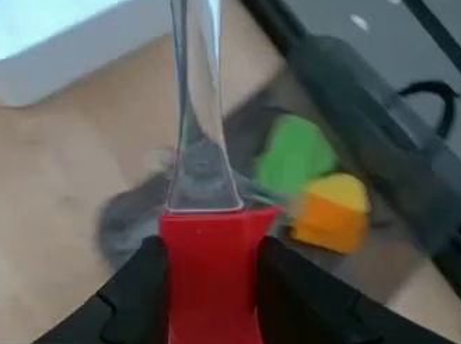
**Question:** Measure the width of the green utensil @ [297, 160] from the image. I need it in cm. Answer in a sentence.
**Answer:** Measured across, the green utensil @ [297, 160] comes to 4.9 cm.

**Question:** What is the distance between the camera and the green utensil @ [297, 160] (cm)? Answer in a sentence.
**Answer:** The depth at the green utensil @ [297, 160] is 32.2 cm.

